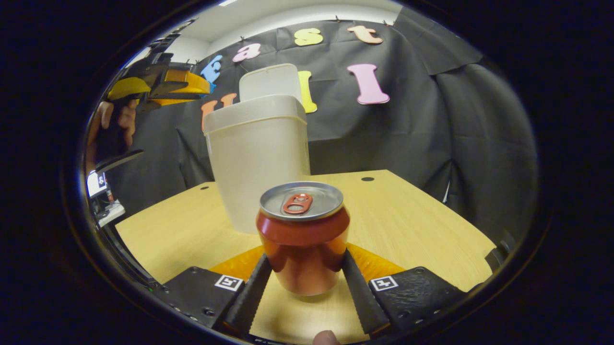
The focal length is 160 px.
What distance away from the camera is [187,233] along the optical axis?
0.294 metres

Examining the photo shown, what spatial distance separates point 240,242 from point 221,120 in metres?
0.282

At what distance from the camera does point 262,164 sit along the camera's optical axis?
26.2 centimetres

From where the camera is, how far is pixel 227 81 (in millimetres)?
744

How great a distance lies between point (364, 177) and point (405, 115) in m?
0.429

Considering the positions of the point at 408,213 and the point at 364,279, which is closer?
the point at 364,279

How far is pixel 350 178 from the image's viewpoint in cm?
67.4

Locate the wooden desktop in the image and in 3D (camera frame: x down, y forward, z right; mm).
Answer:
(407, 225), at (113, 259, 207)

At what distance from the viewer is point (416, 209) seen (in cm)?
30.8

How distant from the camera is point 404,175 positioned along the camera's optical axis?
708 millimetres

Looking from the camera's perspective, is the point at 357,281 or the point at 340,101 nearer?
the point at 357,281

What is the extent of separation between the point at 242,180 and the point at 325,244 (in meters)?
0.239

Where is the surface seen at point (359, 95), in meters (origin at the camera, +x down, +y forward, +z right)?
(-0.462, 0.623, 0.243)

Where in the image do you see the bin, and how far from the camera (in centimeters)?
(259, 167), 26.4 centimeters

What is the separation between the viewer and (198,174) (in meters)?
0.940

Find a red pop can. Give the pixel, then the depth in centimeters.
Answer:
[303, 239], 8.1 centimeters

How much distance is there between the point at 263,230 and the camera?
89 millimetres

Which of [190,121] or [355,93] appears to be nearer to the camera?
[355,93]

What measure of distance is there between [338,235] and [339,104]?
75.0 cm

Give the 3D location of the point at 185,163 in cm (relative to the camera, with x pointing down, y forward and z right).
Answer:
(-13.6, 91.7, -99.7)
